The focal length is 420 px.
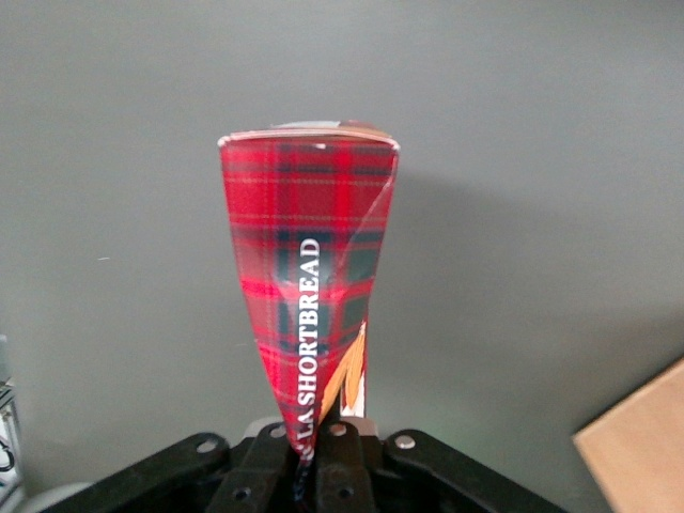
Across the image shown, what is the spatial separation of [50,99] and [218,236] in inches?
10.27

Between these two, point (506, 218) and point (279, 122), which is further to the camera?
point (506, 218)

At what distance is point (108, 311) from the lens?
0.646 m

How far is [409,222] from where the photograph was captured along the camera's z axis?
0.562m

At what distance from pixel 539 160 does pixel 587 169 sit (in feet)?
0.206

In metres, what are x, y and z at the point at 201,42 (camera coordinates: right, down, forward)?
(-0.166, -0.255, 0.477)

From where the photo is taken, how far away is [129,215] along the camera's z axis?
1.881ft

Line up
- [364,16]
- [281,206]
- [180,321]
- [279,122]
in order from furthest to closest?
1. [180,321]
2. [279,122]
3. [364,16]
4. [281,206]

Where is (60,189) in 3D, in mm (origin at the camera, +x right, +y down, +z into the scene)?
(-389, -99, 563)

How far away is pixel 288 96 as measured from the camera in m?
0.499

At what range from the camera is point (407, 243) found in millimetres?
574

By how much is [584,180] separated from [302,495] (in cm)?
54.5

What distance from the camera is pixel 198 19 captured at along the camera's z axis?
18.43 inches

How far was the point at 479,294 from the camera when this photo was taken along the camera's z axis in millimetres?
604

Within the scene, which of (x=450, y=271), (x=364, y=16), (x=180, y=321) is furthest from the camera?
(x=180, y=321)

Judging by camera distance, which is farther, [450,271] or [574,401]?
[574,401]

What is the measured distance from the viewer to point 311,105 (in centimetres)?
50.2

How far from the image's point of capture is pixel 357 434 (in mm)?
116

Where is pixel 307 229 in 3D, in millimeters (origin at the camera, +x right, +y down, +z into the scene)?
(-8, -7, 91)

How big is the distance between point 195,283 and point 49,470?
556 millimetres

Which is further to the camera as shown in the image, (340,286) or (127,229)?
(127,229)

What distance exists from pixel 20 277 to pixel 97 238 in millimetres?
153

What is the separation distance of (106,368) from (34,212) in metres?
0.278
